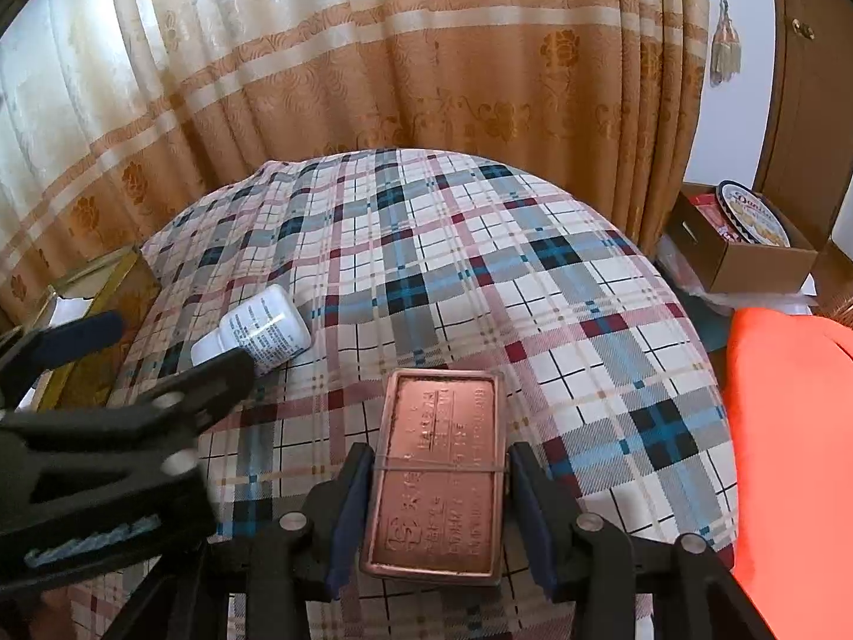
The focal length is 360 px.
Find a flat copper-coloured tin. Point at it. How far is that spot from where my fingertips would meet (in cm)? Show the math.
Where the fingertips would meet: pixel (440, 458), depth ≈ 12.9 cm
Flat copper-coloured tin: pixel (440, 471), depth ≈ 11.0 cm
Ahead = object depth - fingertip depth = 11.0 - 12.9 = -1.9 cm
Right of the fingertips ≈ 0.0 cm
Down from the fingertips ≈ -0.1 cm
Straight-line distance = sqrt(ahead^2 + right^2 + down^2) = sqrt((-1.9)^2 + 0.0^2 + (-0.1)^2) = 1.9 cm
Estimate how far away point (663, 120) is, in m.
0.461
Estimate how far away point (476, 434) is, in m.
0.116
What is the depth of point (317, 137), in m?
0.452
